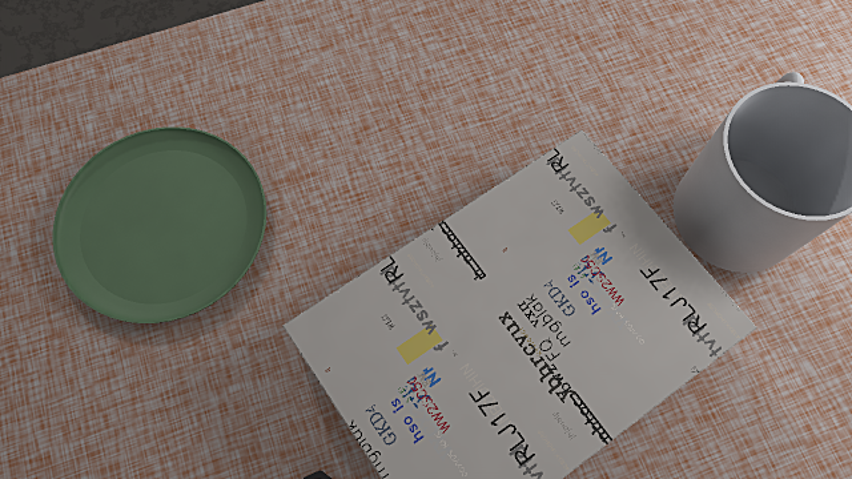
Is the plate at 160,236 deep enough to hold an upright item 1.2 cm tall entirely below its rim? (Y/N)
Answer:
N
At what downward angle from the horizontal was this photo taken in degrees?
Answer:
69°
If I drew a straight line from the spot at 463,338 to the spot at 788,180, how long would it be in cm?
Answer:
27.4 cm
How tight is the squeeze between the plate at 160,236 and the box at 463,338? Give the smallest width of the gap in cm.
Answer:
5.7 cm
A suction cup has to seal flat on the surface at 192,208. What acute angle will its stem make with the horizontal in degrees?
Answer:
90°
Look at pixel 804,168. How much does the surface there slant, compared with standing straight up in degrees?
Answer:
1°
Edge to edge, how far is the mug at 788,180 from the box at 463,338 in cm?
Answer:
2.7 cm
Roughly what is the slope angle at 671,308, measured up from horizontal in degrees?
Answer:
0°
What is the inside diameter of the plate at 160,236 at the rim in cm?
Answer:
14.8 cm
